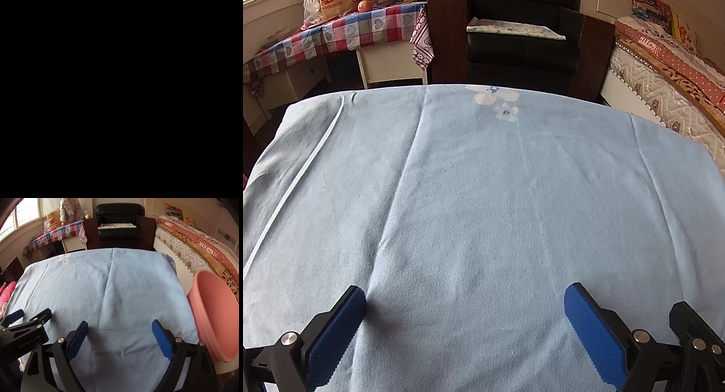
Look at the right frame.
Operator: is the point at column 420, row 385 behind the point at column 398, row 236 depth-wise
Write 1 for yes and 0 for no.
Robot: 0
Operator: Find the distance between the trash-free bench at column 467, row 197 and the camera.
Robot: About 15.2 cm
Operator: What is the range offset of the point at column 495, row 80 behind the point at column 608, row 159?
Robot: About 95.5 cm
Operator: Along the viewing direction, how far away is the point at column 605, row 92?
Robot: About 114.5 cm
Operator: From this vantage point, how far off is the point at column 596, row 232?
Robot: About 14.1 cm
Operator: Give me the depth of the point at column 613, row 158.
Robot: About 18.7 cm
